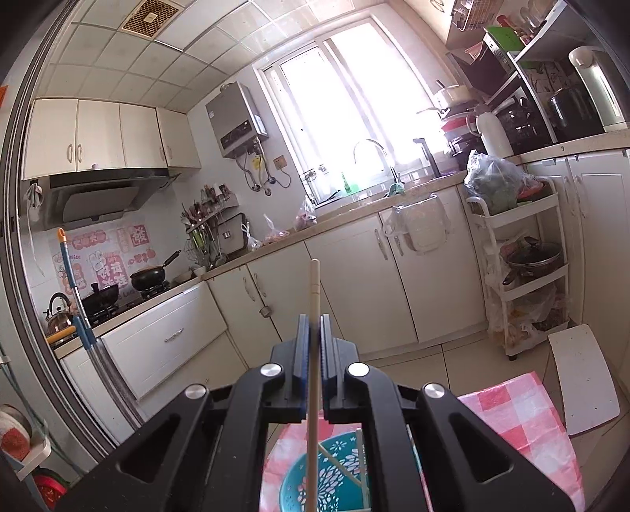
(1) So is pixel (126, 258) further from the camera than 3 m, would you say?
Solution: no
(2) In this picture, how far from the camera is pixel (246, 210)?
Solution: 1.80 m
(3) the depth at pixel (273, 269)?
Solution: 1.23 m
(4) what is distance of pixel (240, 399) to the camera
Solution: 0.06 m
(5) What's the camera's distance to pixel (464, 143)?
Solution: 1.10 m
